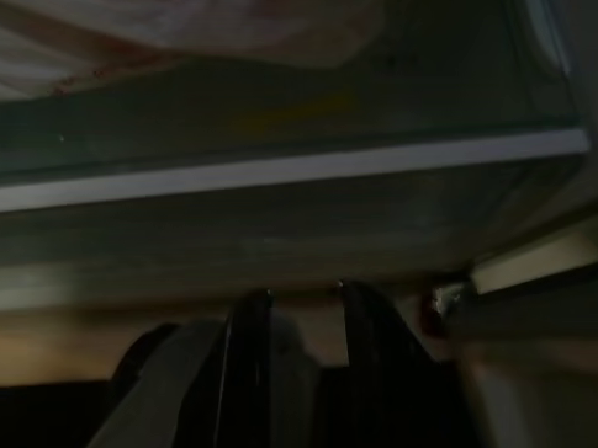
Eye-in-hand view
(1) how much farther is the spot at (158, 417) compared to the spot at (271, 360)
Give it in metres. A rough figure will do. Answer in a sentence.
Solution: The extra depth of the spot at (158, 417) over the spot at (271, 360) is 0.02 metres.
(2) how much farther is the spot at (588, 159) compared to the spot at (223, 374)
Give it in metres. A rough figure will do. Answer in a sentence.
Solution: The extra depth of the spot at (588, 159) over the spot at (223, 374) is 0.09 metres.
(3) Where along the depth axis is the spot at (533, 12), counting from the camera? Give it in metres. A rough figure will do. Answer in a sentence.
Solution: The distance between the lens and the spot at (533, 12) is 0.19 metres.
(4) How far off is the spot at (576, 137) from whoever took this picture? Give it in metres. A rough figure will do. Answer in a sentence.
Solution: From the viewpoint of this photo, the spot at (576, 137) is 0.17 metres away.
